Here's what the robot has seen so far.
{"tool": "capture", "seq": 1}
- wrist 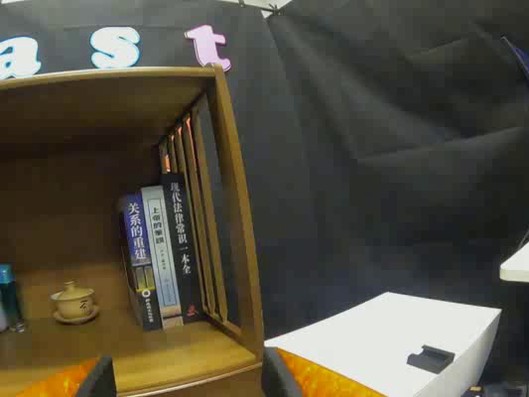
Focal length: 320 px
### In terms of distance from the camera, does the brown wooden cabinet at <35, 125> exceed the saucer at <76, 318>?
no

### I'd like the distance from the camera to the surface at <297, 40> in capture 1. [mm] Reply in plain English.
The surface at <297, 40> in capture 1 appears at a camera distance of 1299 mm.

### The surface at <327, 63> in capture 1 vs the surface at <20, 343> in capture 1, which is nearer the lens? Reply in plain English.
Comparing the surface at <327, 63> in capture 1 with the surface at <20, 343> in capture 1, the nearer to the camera is the surface at <20, 343> in capture 1.

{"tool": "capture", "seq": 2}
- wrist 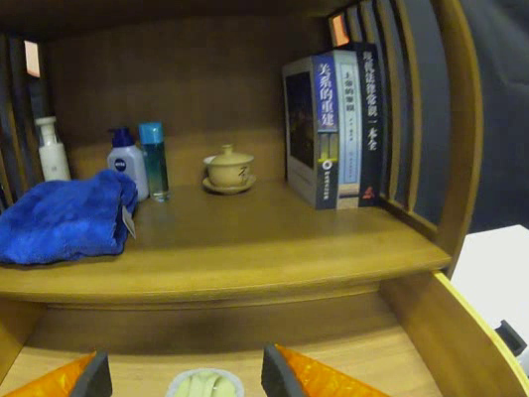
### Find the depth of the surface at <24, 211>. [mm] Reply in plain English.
From the viewpoint of this photo, the surface at <24, 211> is 327 mm away.

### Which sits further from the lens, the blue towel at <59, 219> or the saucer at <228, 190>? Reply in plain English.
Of the two, the saucer at <228, 190> and the blue towel at <59, 219>, the farther is the saucer.

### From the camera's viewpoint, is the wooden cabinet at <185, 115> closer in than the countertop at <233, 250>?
no

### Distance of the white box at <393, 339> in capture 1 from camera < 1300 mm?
yes

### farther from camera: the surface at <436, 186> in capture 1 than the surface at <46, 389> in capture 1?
yes

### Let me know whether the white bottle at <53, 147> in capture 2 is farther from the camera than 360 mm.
yes

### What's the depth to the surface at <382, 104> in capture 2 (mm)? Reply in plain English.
The camera is separated from the surface at <382, 104> in capture 2 by 439 mm.

